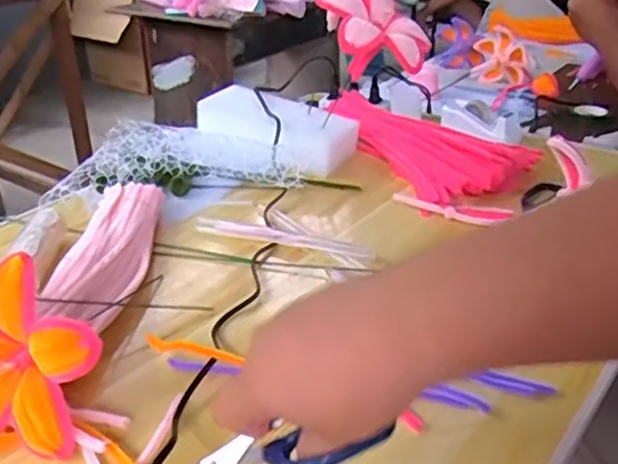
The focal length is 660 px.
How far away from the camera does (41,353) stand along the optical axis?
0.406 m

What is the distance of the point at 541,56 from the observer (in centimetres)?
134.7

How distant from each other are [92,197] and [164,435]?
37.1 centimetres

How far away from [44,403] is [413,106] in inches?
27.23

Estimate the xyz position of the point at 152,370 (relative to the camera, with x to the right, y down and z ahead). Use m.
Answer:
(-0.117, 0.103, 0.495)

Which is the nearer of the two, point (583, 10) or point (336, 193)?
point (336, 193)

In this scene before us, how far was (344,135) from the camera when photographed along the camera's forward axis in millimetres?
802

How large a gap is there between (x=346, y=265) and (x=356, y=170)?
0.787 ft

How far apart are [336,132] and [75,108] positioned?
1.172 m

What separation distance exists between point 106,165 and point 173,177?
0.073 metres

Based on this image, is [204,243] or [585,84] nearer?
[204,243]

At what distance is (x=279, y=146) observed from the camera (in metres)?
0.757

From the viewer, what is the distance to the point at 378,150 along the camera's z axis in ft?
2.653

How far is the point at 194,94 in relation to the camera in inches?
96.99

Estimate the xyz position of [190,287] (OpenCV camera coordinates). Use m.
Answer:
(-0.107, 0.050, 0.599)

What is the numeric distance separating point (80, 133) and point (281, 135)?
116.4cm

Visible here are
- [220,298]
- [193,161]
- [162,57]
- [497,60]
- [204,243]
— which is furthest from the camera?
[162,57]

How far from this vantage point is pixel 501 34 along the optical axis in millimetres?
1150

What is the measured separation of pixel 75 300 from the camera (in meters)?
0.520

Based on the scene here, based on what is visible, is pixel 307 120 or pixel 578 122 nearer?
pixel 307 120

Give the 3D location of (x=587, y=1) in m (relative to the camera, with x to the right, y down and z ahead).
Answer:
(0.440, -0.365, 1.048)

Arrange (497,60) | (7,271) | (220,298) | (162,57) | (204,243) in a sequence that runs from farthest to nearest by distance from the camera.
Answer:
(162,57), (497,60), (204,243), (220,298), (7,271)

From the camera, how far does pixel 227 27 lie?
2193mm
